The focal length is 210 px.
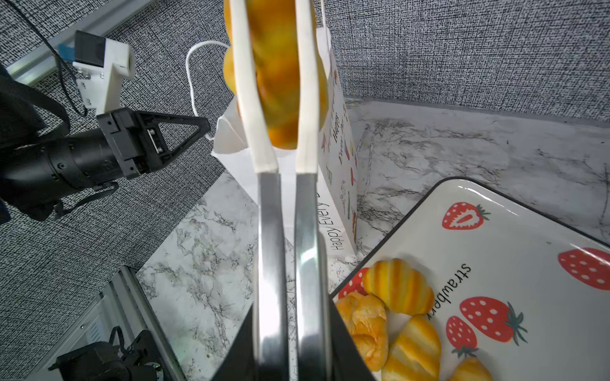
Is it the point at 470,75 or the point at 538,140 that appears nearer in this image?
the point at 538,140

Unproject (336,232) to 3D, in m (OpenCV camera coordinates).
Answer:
(0.045, 0.057, 0.316)

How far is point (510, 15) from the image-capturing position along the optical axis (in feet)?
1.216

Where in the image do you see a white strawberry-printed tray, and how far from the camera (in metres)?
(512, 251), 0.322 metres

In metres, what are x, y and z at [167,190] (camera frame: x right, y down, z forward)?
(-0.398, -0.002, 0.603)

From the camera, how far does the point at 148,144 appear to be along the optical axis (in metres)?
0.239

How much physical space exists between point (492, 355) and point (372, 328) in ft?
0.465

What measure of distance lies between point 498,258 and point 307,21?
1.308ft

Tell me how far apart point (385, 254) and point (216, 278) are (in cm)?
34.5

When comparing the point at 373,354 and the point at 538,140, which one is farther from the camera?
the point at 538,140

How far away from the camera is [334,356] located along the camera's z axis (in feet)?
0.214

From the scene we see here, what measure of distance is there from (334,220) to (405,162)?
0.854 ft

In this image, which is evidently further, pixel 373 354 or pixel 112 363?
pixel 112 363

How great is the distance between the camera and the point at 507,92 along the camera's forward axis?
1.470 ft

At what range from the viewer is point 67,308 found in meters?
0.501

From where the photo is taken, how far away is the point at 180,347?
0.403 meters

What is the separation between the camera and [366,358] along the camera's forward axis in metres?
0.276

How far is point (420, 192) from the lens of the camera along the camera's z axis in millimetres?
415
